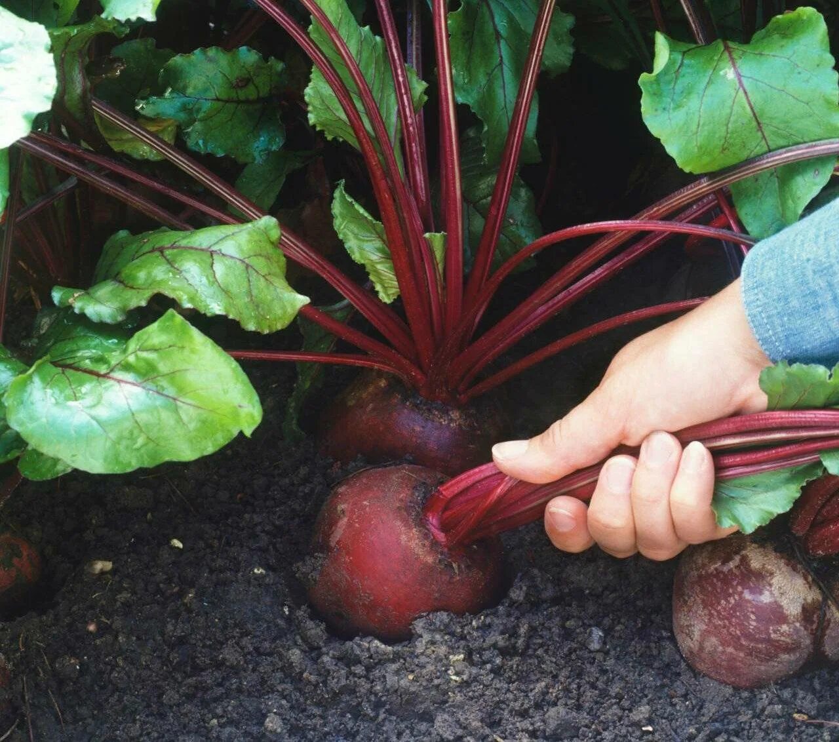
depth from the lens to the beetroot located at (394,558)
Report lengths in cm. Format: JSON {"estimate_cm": 61.2}
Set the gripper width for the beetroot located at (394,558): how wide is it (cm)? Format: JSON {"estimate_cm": 8.0}
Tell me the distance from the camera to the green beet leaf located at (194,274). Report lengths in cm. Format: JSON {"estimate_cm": 53.5}
